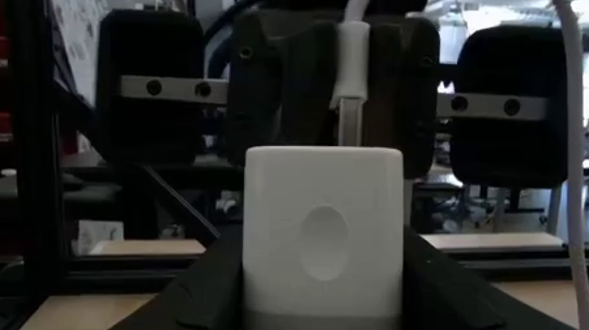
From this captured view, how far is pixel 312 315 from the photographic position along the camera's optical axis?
0.08 m

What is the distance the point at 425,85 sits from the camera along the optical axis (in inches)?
5.95

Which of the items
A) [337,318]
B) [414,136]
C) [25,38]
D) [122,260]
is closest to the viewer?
[337,318]

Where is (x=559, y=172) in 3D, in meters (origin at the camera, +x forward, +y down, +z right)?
(0.171, 0.003, 0.104)

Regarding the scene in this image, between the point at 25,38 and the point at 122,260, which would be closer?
the point at 25,38

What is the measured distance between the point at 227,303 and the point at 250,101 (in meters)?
0.09

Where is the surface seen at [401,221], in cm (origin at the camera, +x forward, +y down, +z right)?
(8.7, 1.1, 2.2)

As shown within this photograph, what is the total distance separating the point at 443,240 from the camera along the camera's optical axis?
0.68 m

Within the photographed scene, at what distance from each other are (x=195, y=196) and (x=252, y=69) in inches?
28.93

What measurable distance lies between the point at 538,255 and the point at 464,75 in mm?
527

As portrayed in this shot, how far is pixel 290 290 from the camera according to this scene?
8.3 cm

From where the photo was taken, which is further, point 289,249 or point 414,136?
point 414,136

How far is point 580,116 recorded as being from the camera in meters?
0.17

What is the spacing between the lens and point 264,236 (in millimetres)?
84

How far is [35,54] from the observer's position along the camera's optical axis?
1.330ft

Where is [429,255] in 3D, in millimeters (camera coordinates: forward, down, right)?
(88, 19, 28)

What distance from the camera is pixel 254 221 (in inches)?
3.34

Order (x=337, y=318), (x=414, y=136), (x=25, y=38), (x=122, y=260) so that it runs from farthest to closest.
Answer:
1. (x=122, y=260)
2. (x=25, y=38)
3. (x=414, y=136)
4. (x=337, y=318)

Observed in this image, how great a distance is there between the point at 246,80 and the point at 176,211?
337 mm

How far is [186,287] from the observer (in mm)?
71

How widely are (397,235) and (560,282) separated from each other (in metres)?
0.58

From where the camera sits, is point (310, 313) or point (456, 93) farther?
point (456, 93)
